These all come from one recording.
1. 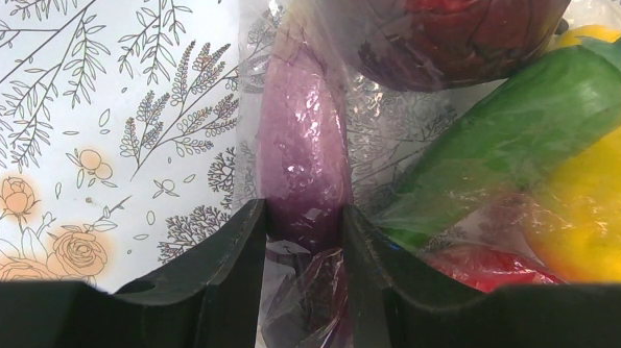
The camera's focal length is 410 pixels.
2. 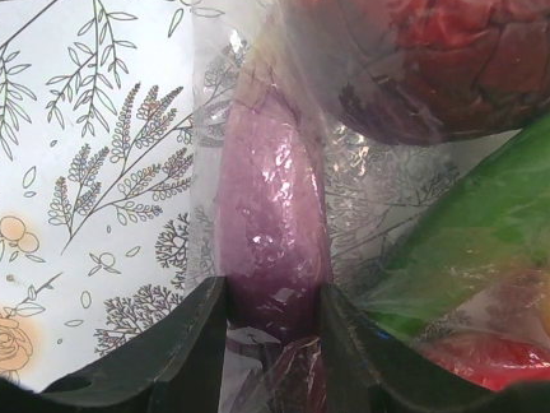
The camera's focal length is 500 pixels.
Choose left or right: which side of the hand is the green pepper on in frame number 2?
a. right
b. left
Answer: a
